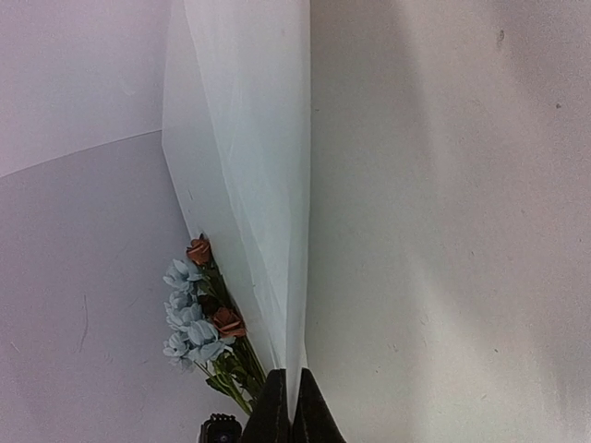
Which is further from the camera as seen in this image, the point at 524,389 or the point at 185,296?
the point at 185,296

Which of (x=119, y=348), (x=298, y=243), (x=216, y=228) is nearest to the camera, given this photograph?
(x=298, y=243)

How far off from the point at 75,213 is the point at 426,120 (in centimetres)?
70.4

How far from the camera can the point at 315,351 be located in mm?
238

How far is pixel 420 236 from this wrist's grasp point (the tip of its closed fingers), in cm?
7.0

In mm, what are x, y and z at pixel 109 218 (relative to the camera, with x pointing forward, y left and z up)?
(611, 385, 8)

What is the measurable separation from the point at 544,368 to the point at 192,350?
417 millimetres

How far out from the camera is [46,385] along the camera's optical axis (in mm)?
452

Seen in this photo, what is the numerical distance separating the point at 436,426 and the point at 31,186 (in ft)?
2.639

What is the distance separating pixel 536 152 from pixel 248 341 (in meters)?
0.437

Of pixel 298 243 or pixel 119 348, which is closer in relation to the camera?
pixel 298 243

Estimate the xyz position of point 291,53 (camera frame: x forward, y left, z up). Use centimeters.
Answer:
(15.0, -0.1, 8.8)

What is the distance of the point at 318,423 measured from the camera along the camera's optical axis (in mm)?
69

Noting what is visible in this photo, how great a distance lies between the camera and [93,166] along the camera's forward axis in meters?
0.628

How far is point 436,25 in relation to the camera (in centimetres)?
7.9

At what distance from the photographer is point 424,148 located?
0.333 ft

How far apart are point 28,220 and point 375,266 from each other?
0.723 m

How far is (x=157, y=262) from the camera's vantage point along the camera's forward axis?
0.624 m

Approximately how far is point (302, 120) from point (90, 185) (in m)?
0.638

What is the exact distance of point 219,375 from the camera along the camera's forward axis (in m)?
0.426

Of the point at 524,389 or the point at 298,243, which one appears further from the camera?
the point at 298,243

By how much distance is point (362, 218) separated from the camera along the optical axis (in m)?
0.143

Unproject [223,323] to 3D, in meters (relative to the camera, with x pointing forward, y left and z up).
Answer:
(0.420, 0.091, -0.141)

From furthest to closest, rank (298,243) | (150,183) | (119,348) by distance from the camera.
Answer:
(150,183) → (119,348) → (298,243)

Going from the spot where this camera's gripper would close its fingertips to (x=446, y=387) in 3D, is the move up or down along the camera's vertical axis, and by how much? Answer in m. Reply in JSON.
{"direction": "down", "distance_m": 0.024}

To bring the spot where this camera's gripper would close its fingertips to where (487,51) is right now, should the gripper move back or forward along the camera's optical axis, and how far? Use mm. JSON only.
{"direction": "back", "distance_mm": 25}

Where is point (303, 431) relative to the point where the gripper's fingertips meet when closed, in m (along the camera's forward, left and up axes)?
(-0.026, -0.001, -0.001)
